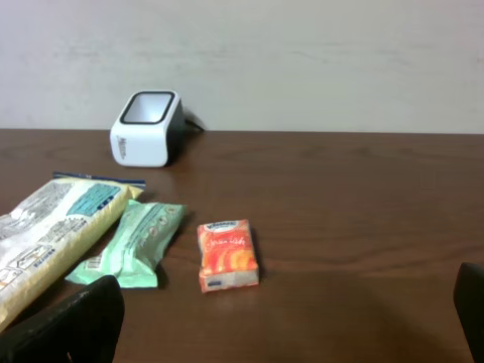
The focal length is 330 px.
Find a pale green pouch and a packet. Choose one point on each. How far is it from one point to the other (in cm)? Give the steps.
Pale green pouch: at (132, 255), depth ~ 29.2 cm
Packet: at (228, 261), depth ~ 29.1 cm
Gap in the image plane ~ 8.6 cm
Depth gap = 29.2 - 29.1 = 0.1 cm
Total distance = sqrt(gap in the image plane**2 + depth gap**2) = sqrt(8.6**2 + 0.1**2) = 8.6 cm
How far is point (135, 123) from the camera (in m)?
0.49
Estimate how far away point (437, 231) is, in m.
0.36
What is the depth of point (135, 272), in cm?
29.0
